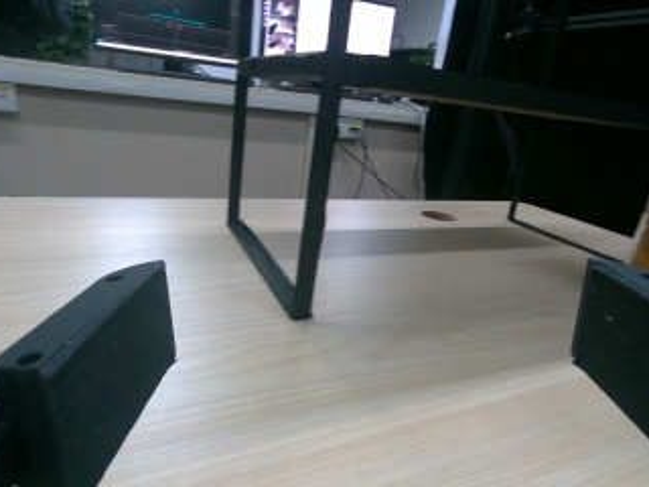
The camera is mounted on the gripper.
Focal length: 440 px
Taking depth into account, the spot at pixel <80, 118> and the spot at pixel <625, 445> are 152 centimetres apart.
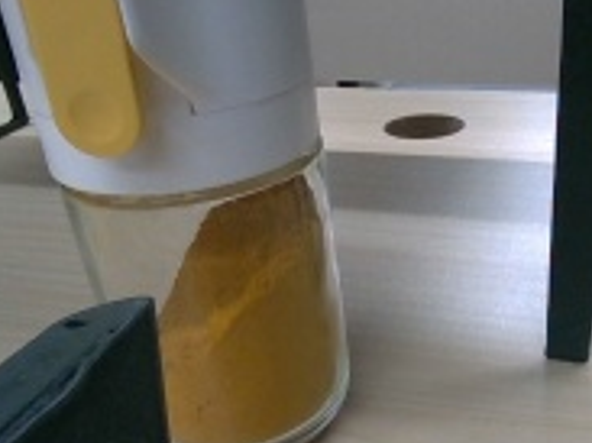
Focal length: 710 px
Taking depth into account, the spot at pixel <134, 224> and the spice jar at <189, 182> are 1 centimetre apart.
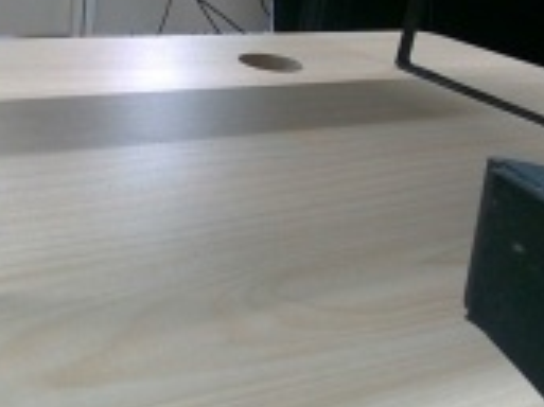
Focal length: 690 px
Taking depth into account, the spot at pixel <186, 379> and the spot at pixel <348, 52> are 54 centimetres apart.
